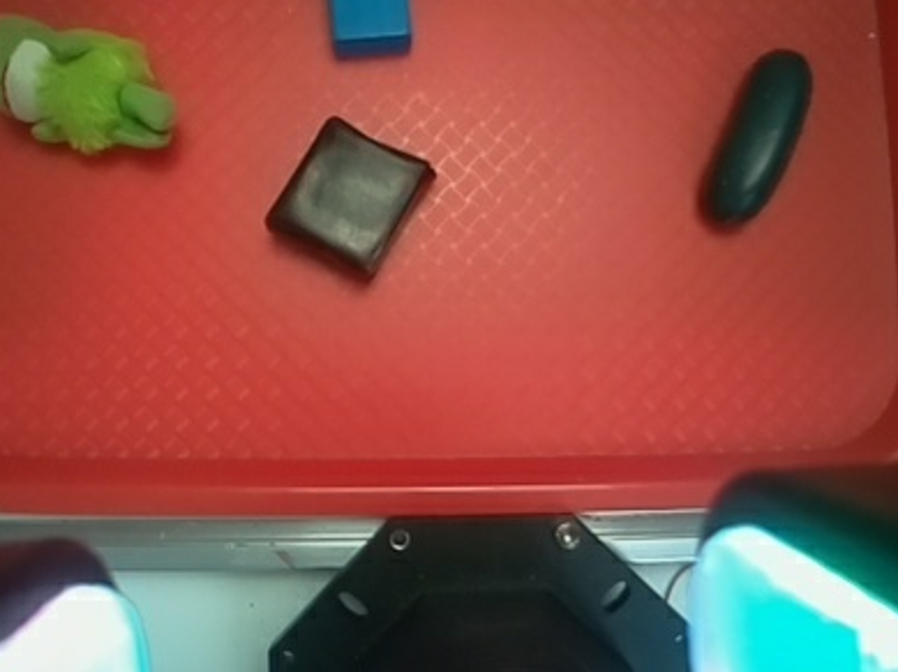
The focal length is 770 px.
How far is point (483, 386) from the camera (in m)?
0.27
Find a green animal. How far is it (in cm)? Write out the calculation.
Position in the image: (77, 86)
Edge pixels: (68, 146), (90, 30)
Span in the image = √((90 − 68)² + (146 − 30)²) = 118 px
True span ≈ 3.9 cm
Depth = focal length × true span / span in the image = 770 × 3.9 / 118 = 25.4 cm
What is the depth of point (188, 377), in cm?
27.2
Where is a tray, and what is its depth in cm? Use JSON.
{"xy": [421, 444], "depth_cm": 27.3}
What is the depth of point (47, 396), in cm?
27.0
